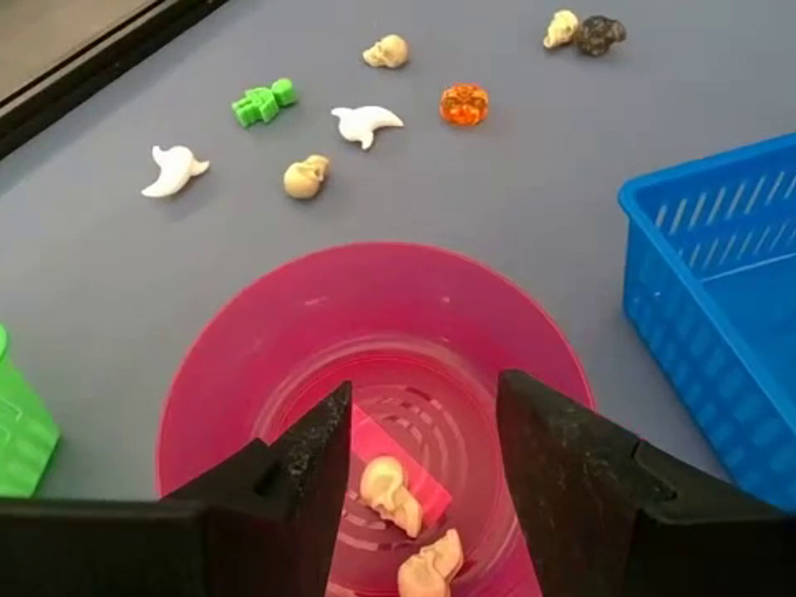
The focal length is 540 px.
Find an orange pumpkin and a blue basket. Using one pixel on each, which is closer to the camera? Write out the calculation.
Orange pumpkin: at (463, 101), depth ≈ 26.6 cm
Blue basket: at (758, 279), depth ≈ 20.3 cm
Comparison: 20.3 < 26.6
Closer: blue basket
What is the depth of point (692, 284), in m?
0.142
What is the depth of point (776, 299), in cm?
19.7
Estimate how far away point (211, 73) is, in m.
0.316
